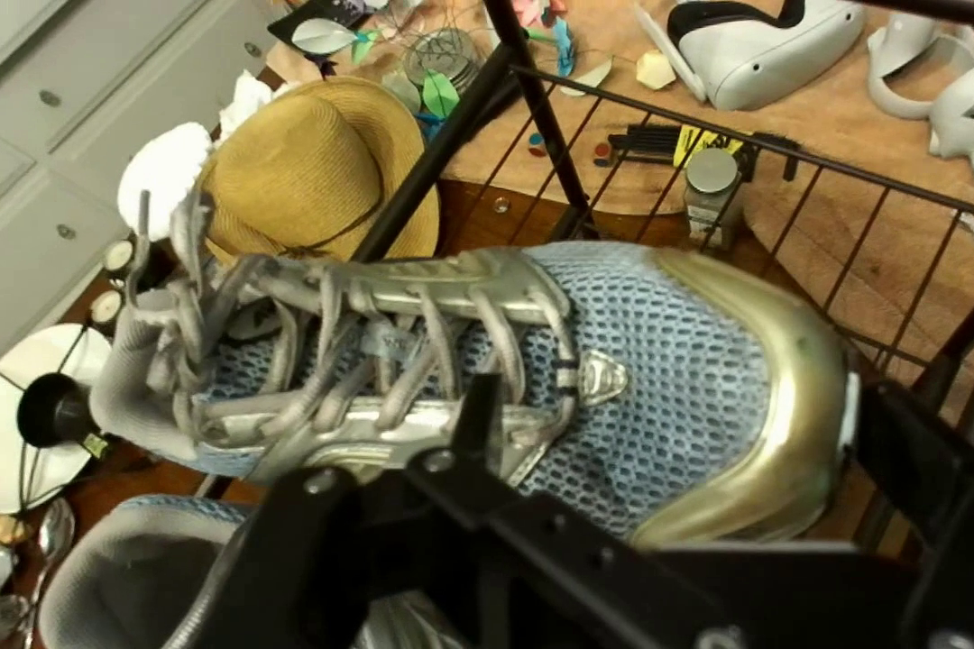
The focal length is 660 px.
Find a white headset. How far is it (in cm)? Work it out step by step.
Pixel: (782, 53)
Edge pixels: (666, 55), (844, 55)
Span in pixels = 844 − 666 = 178 px
Actual span ≈ 17.2 cm
Distance from the camera = focal length × actual span / span in pixels = 660 × 17.2 / 178 = 63.8 cm
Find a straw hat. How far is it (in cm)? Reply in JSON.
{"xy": [305, 172], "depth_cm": 66.2}
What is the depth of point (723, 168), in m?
0.553
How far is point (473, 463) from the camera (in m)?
0.115
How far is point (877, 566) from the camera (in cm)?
9.3
